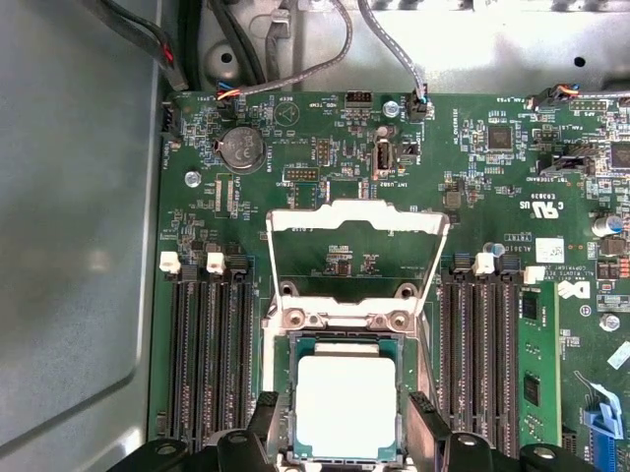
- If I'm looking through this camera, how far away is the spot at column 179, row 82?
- 7.1 inches
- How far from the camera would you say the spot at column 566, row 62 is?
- 7.9 inches
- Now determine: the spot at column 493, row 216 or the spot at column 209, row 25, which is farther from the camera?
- the spot at column 209, row 25
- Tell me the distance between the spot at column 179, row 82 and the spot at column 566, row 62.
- 7.8 inches
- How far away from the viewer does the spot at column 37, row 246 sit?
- 4.4 inches
